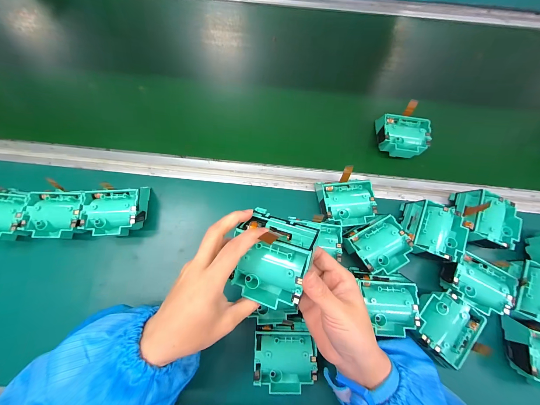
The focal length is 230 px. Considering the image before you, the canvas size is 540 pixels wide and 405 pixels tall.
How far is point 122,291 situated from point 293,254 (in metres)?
0.286

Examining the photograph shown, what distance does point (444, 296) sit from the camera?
0.298 m

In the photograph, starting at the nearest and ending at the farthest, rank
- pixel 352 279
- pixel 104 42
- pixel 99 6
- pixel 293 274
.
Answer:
pixel 293 274, pixel 352 279, pixel 99 6, pixel 104 42

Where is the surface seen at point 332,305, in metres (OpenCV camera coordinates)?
(0.053, 0.088, 0.198)

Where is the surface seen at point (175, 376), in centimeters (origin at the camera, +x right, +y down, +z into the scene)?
(-8.6, 15.8, 21.1)

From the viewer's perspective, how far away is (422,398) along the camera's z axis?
0.720 feet

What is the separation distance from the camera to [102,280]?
1.112 ft

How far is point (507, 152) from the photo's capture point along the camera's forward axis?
0.604m

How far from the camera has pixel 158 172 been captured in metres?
0.383

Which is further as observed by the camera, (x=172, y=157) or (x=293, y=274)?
(x=172, y=157)

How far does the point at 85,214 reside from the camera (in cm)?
32.1

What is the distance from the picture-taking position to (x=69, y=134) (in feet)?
3.464

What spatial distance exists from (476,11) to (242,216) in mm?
740

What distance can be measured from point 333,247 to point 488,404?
4.137ft

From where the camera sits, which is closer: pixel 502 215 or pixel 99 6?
pixel 502 215

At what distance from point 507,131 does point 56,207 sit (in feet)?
3.192

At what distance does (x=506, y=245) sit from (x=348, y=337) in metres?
0.286

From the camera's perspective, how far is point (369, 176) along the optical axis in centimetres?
39.2

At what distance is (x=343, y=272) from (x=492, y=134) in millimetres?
720

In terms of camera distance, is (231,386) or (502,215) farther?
(502,215)

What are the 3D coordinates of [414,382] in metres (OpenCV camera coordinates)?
(0.142, 0.177, 0.228)

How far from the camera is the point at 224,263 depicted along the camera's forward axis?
18.4 centimetres

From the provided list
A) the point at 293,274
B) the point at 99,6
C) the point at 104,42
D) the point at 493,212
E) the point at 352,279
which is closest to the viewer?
the point at 293,274
